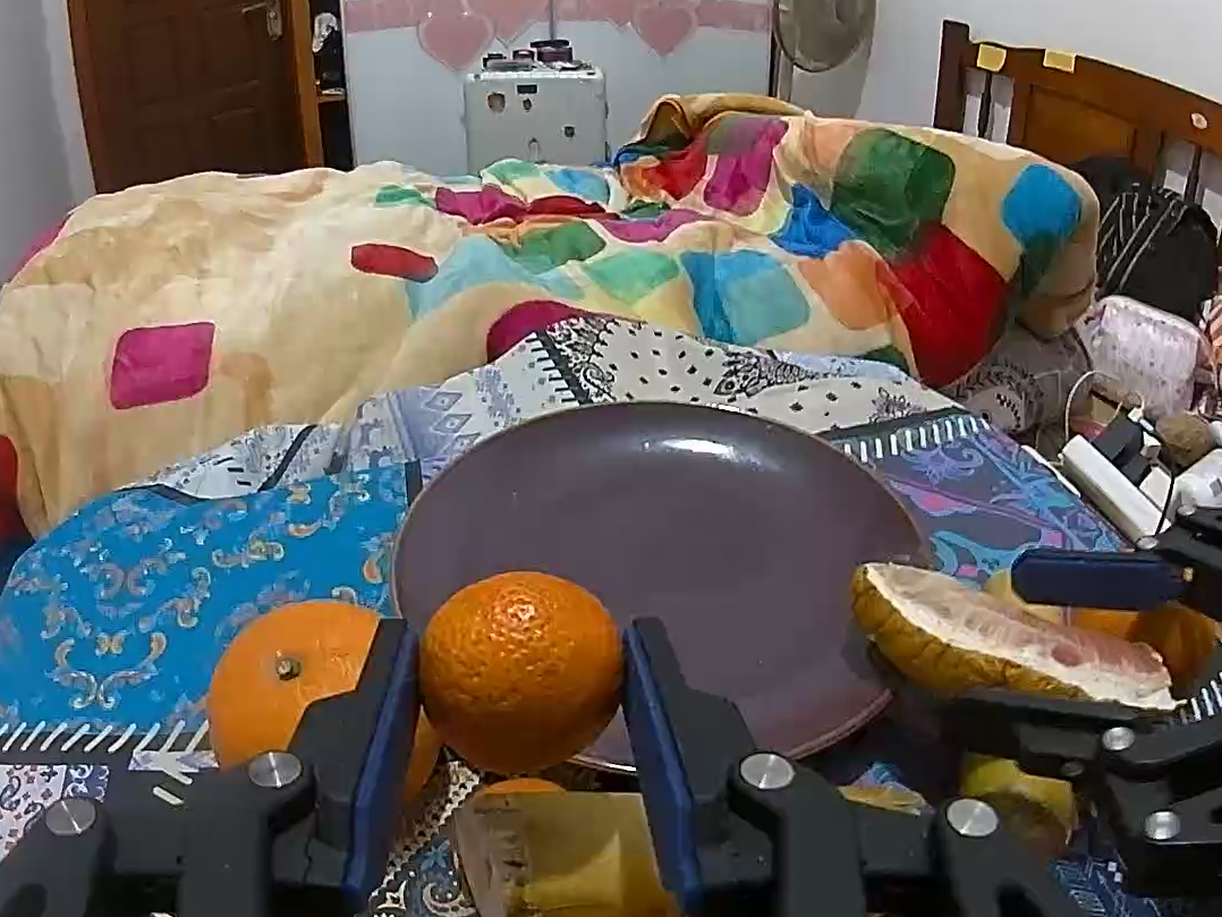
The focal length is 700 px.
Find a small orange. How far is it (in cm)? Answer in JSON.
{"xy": [518, 654], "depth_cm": 10.5}
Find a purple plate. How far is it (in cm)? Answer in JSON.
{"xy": [732, 526], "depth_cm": 26.8}
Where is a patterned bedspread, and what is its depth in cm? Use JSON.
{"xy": [96, 664], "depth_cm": 22.6}
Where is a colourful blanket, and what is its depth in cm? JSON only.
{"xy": [191, 312], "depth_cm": 54.2}
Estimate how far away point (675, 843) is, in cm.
7.2
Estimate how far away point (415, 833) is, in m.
0.175
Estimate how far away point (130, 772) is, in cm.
18.7
